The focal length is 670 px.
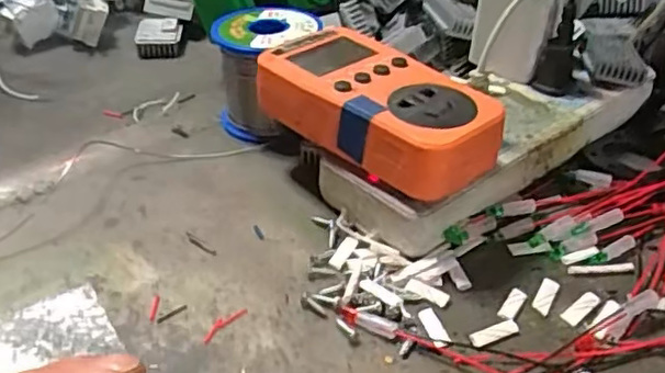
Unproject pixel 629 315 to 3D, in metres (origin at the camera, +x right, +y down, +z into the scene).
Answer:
(0.129, 0.056, 0.294)

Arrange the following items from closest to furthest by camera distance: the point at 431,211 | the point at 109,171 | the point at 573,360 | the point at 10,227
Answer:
the point at 573,360
the point at 431,211
the point at 10,227
the point at 109,171

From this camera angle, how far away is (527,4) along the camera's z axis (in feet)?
1.271

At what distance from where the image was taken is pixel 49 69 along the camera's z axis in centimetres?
49.4

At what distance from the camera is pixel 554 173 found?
389mm

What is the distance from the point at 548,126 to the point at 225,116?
200 millimetres

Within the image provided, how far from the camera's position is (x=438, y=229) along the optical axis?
32.5 centimetres

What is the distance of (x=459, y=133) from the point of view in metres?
0.299

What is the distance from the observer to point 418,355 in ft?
0.926

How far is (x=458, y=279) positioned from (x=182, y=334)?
128 millimetres

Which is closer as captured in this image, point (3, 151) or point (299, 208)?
point (299, 208)

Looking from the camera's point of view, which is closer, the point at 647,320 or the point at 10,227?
the point at 647,320

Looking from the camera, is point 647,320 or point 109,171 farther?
point 109,171

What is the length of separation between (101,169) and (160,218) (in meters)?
0.061

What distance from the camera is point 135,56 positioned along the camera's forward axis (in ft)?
1.684

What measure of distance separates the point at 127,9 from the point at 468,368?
1.494 feet

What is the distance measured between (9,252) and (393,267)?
0.189m

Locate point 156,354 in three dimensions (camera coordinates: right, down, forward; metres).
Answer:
(-0.074, 0.071, 0.283)

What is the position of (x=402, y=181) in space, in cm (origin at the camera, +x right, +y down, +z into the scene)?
(3.2, -0.2, 31.3)

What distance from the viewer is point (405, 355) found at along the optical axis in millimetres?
282

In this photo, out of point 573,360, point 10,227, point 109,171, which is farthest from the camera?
point 109,171

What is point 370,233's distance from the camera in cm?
33.6

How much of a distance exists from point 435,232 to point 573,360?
0.084 meters
